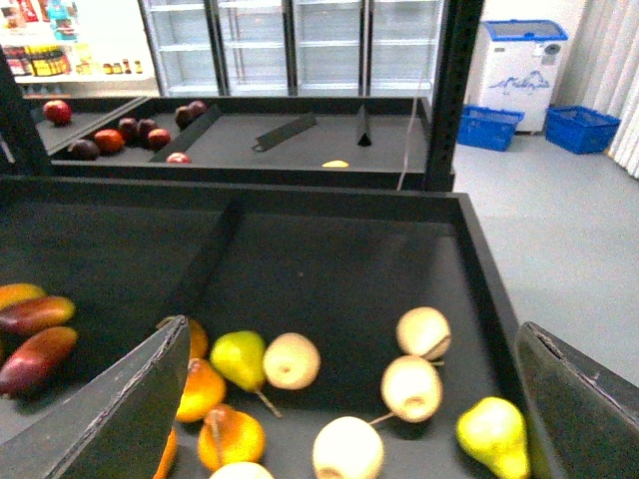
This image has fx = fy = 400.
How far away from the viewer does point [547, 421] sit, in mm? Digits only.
88
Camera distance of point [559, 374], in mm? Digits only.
84
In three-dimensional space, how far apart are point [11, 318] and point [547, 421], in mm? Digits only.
783
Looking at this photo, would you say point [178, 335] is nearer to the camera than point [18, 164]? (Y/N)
Y
